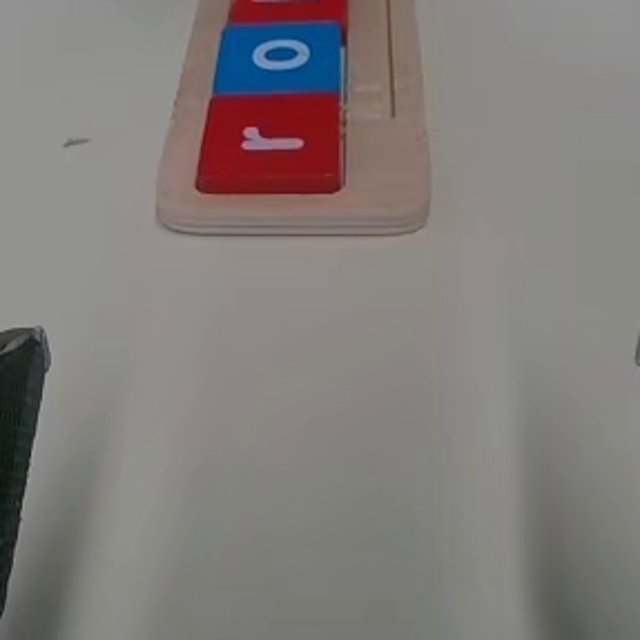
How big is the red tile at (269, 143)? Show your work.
Physical span ~ 3.0 cm
Endpoints: (204, 143), (342, 143)
Span in the image = 342 - 204 = 138 px
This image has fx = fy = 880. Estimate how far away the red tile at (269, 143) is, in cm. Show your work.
Distance from the camera = focal length * physical span / span in the image = 880 * 3.0 / 138 = 19.1 cm
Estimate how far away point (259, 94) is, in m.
0.20
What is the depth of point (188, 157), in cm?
19.9
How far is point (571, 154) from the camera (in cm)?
19.7
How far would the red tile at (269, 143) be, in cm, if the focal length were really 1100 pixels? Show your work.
Distance from the camera = focal length * physical span / span in the image = 1100 * 3.0 / 138 = 23.9 cm
